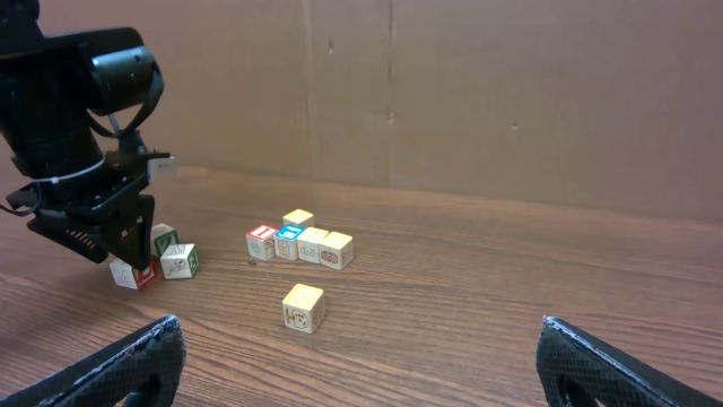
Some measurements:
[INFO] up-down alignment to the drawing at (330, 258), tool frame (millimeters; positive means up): -168
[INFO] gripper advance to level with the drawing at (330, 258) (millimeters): 293
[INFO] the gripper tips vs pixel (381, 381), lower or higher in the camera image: higher
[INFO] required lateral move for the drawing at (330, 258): left
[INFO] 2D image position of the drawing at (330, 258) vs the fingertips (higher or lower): higher
